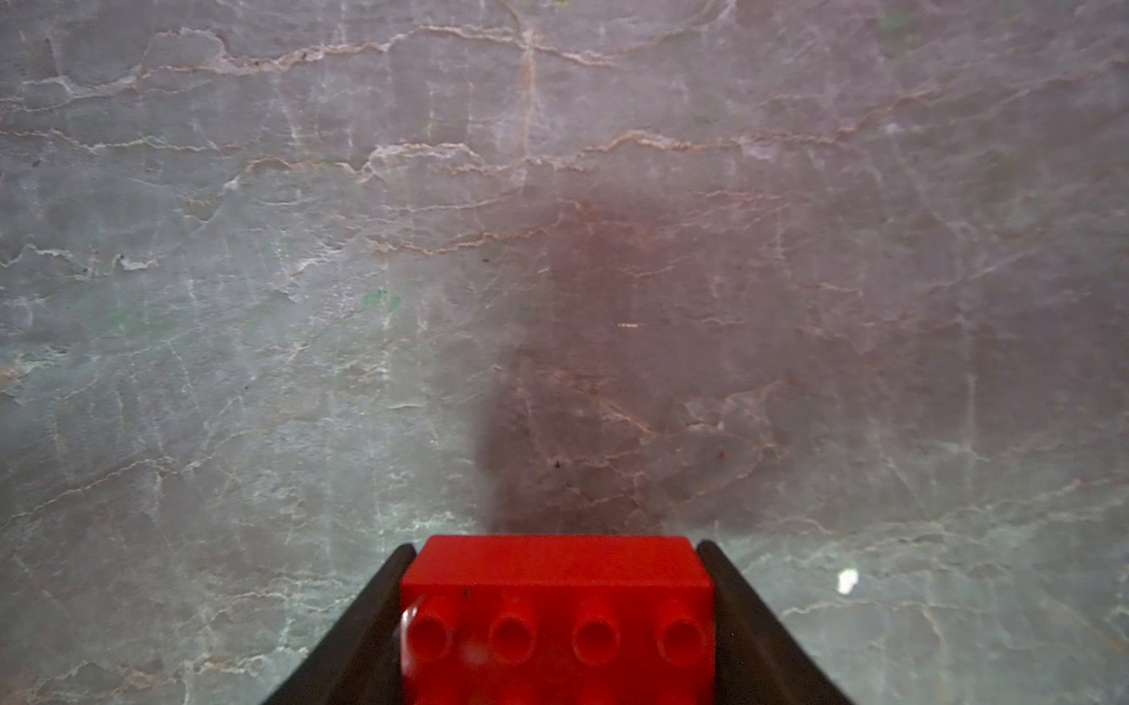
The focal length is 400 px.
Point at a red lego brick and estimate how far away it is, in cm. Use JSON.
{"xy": [538, 620], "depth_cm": 7.2}
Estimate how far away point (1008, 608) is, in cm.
11.7
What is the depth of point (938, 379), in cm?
12.2
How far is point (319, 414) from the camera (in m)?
0.13
